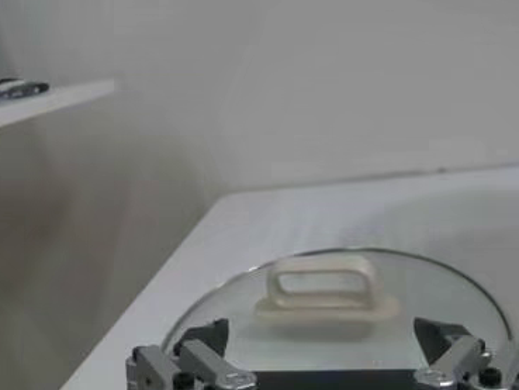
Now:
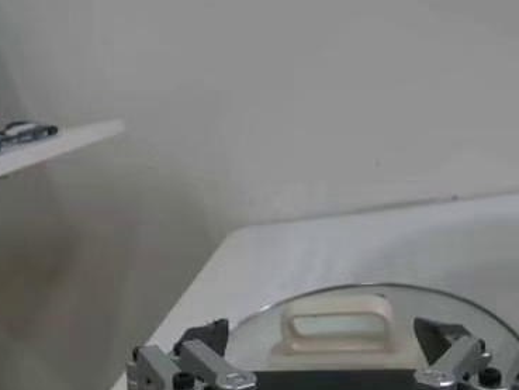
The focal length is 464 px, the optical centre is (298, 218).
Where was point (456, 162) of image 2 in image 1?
[445, 135]
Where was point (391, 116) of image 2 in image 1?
[384, 86]
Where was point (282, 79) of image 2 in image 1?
[276, 44]
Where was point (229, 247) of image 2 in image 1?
[219, 210]
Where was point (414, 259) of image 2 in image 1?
[399, 227]
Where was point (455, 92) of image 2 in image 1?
[447, 64]
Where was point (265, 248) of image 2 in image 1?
[254, 213]
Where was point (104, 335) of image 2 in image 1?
[93, 295]
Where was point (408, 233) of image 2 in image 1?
[395, 202]
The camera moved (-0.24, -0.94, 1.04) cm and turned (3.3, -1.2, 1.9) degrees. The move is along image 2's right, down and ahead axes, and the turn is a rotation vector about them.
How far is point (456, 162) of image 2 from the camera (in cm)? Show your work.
Same point in image 1: (445, 135)
Lens distortion: small
Corrected for the turn = (445, 135) rotated by (-3.3, 1.2, -1.9) degrees = (452, 157)
Shift in y = 157 − 162 = -5 px, too small to triangulate
Depth by eye ≈ 67.1 cm
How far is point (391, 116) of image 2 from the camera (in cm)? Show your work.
Same point in image 1: (384, 86)
Lens distortion: small
Corrected for the turn = (384, 86) rotated by (-3.3, 1.2, -1.9) degrees = (389, 111)
Shift in y = 111 − 116 = -5 px, too small to triangulate
Depth by eye ≈ 66.4 cm
